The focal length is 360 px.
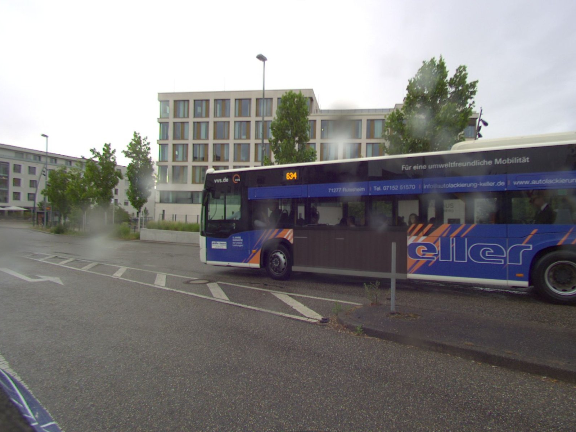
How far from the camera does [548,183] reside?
6.16m

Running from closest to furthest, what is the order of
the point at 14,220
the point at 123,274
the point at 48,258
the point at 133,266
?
the point at 123,274, the point at 133,266, the point at 48,258, the point at 14,220

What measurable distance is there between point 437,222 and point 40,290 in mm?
8547

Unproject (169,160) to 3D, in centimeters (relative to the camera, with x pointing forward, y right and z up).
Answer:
(5583, -1816, 827)

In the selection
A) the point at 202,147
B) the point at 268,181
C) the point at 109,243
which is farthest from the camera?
the point at 202,147

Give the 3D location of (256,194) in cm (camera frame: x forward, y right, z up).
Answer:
(922, -81, 53)

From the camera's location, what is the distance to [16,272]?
10940 mm

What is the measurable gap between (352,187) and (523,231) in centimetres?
335

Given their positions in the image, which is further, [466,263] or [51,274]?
[51,274]

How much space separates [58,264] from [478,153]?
13.5 meters

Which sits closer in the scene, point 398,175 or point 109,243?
point 398,175

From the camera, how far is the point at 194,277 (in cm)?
996

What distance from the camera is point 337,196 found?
8.07 metres

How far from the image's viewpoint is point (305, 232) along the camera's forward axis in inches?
333

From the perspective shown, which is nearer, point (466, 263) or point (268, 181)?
point (466, 263)

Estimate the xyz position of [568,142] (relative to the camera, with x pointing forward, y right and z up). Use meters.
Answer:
(6.00, 4.86, 1.23)

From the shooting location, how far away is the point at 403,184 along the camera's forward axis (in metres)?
7.36

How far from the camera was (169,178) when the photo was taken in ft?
183

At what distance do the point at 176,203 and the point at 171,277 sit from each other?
48662 mm

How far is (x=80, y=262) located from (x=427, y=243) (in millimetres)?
12318

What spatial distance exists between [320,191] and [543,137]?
441 cm

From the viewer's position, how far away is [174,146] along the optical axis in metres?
55.9

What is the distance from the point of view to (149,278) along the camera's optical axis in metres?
9.54
